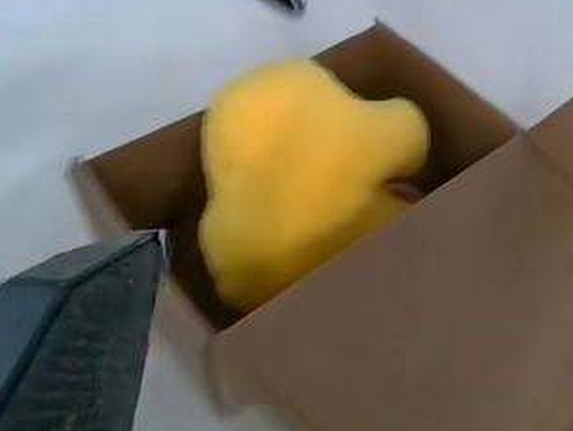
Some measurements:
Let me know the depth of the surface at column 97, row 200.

The camera is 10.6 in from the surface at column 97, row 200.

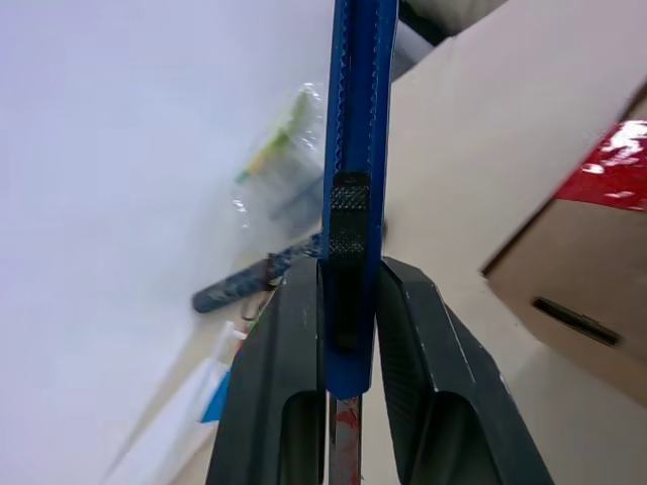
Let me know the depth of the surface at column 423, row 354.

The camera is 2.5 in from the surface at column 423, row 354.

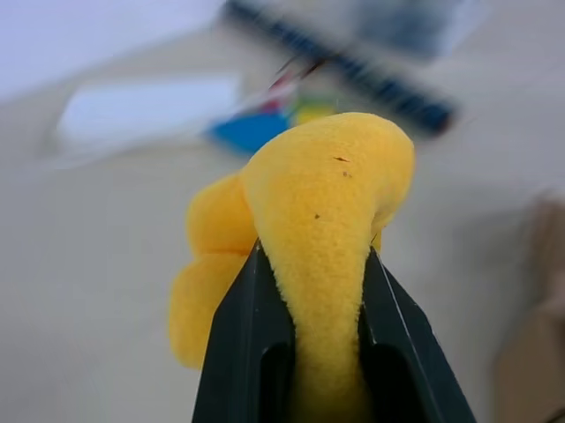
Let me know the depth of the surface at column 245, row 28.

The camera is 18.7 in from the surface at column 245, row 28.

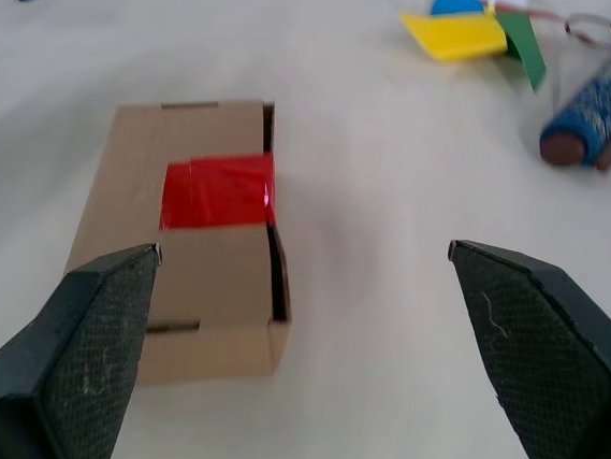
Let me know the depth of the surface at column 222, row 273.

The camera is 7.2 in from the surface at column 222, row 273.

